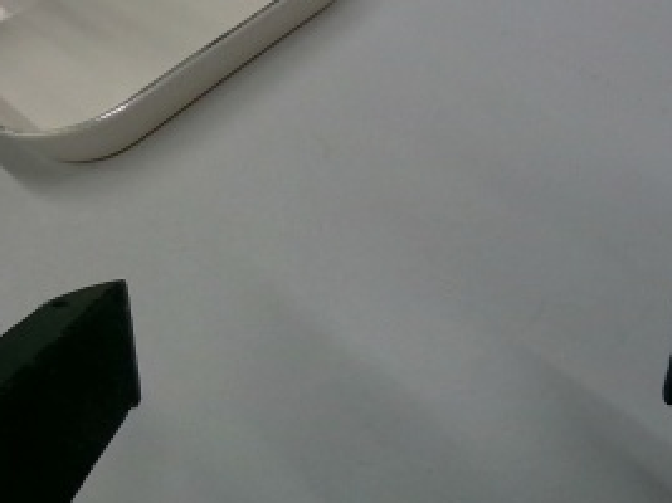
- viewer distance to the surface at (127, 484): 116 mm
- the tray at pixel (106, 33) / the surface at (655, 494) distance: 229 mm
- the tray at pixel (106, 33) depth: 214 mm
